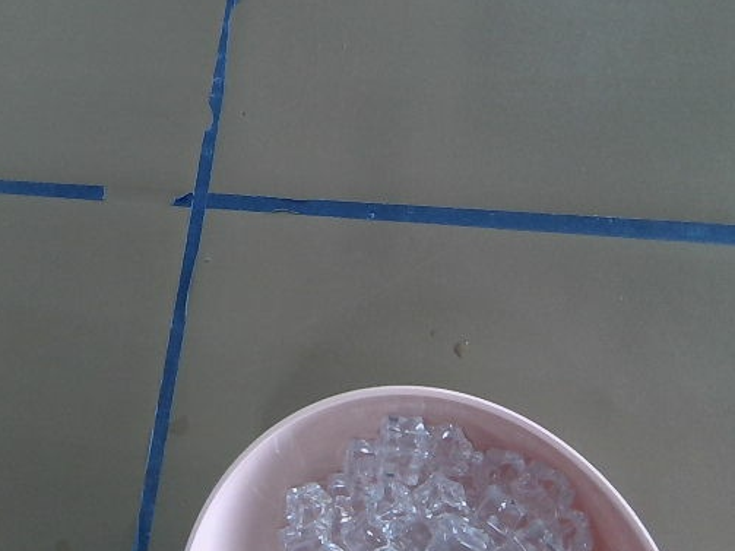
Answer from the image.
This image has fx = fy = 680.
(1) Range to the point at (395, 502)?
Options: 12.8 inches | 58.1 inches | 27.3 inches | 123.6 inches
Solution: 12.8 inches
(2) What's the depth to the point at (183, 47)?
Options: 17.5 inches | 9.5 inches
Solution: 17.5 inches
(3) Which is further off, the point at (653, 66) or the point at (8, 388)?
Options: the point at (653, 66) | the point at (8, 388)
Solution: the point at (8, 388)
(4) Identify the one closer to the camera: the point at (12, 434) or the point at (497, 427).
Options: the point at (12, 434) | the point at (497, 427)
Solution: the point at (497, 427)
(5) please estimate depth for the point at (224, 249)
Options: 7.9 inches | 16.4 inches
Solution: 16.4 inches
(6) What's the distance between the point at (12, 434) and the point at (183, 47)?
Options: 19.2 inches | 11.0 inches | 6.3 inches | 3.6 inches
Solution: 11.0 inches
